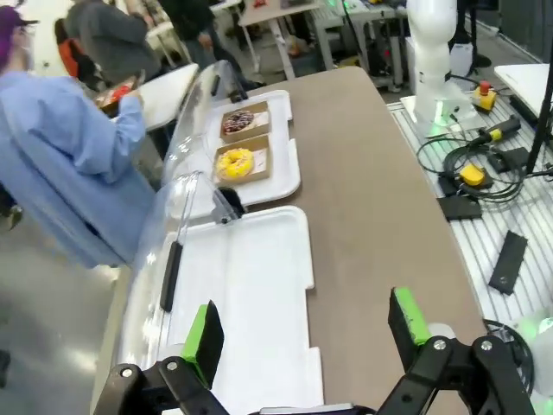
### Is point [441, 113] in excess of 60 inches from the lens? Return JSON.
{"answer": false}

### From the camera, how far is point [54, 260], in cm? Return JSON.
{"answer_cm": 225.7}

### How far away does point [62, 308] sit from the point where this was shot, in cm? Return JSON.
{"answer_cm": 188.5}

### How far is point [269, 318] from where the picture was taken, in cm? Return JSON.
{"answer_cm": 48.2}

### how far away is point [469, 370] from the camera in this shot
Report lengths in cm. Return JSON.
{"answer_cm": 8.0}

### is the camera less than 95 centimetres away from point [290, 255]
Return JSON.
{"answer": true}

